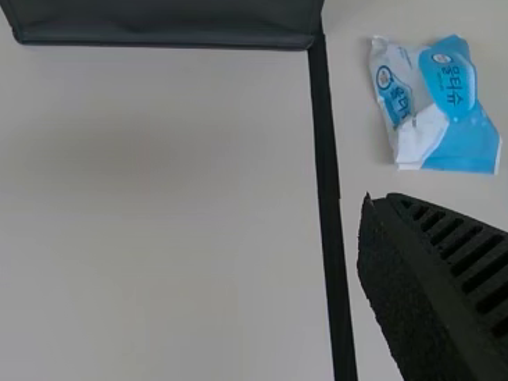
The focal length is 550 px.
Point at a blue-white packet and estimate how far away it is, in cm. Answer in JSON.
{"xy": [440, 128], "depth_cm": 44.5}
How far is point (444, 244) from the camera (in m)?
0.09
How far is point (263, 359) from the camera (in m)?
0.41
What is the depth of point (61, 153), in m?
0.48
